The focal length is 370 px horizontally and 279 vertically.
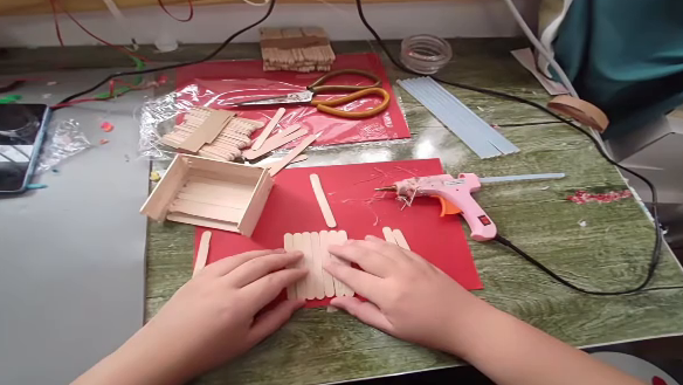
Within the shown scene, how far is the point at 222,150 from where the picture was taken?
446mm

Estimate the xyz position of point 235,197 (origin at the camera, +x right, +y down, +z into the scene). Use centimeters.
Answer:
(-11.5, 0.7, 40.9)

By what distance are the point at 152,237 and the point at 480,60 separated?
57.5 centimetres

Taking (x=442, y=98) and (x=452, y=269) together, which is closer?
(x=452, y=269)

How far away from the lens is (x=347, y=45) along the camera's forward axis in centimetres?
59.1

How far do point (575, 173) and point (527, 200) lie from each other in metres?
0.09

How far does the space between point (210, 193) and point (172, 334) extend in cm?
18.9

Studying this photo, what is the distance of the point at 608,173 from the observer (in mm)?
476

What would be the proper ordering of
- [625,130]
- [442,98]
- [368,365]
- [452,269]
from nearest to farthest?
[368,365]
[452,269]
[442,98]
[625,130]

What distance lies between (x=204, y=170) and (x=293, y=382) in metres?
0.30

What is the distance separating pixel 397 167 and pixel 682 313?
1.232 ft

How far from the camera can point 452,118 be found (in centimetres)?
50.3

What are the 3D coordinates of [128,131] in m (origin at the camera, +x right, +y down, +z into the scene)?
(-0.264, -0.100, 0.469)

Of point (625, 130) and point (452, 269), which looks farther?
point (625, 130)

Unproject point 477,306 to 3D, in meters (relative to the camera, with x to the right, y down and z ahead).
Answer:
(0.118, 0.130, 0.317)

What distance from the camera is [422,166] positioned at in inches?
18.19

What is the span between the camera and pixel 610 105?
658mm

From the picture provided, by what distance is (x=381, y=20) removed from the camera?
0.55 meters

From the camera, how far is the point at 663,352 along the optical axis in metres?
1.01

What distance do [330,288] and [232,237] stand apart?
0.13 m

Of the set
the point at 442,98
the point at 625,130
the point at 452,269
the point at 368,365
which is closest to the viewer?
the point at 368,365

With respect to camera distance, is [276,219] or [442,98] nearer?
[276,219]

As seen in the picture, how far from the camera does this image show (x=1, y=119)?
1.912 ft
